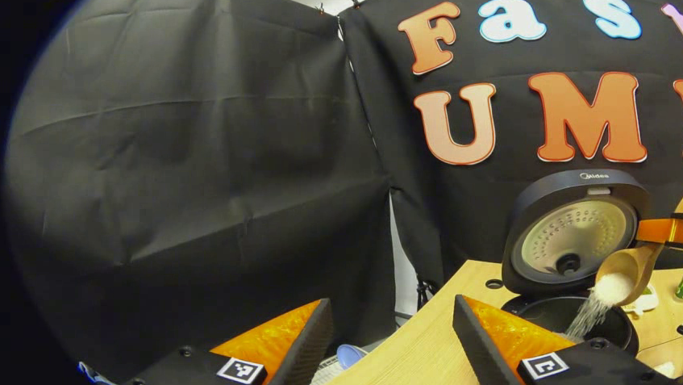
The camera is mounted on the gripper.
From this vantage point, how far off is the surface at <365, 36>? Reply in plain English. The z-distance from the camera to the surface at <365, 36> is 101.5 cm.
From this vantage point, how far off is the surface at <397, 288>? Reply in plain English. The z-distance from the camera to the surface at <397, 288> is 138.0 cm.
From this vantage point, how far off is the surface at <189, 157>? Reply in plain English. The z-distance from the camera to the surface at <189, 157> is 54.8 cm.
From this vantage point, how far off is the surface at <511, 136>? Reply in plain English. The z-distance from the camera to the surface at <511, 136> is 66.9 cm.
From this vantage point, how far off is the surface at <401, 56>? Reply in plain English. The z-distance from the camera to the surface at <401, 56> is 91.9 cm.
From this vantage point, how far off is the surface at <259, 172>? Reply in plain English. The z-distance from the camera to the surface at <259, 172> is 70.6 cm.
Let me know the depth of the surface at <302, 161>. Reply in plain English. In this image, the depth of the surface at <302, 161> is roughly 83.7 cm.
Please give distance of the surface at <189, 157> from the surface at <511, 136>. Reply in plain English. Going straight from the surface at <189, 157> to the surface at <511, 136> covers 92.4 cm.
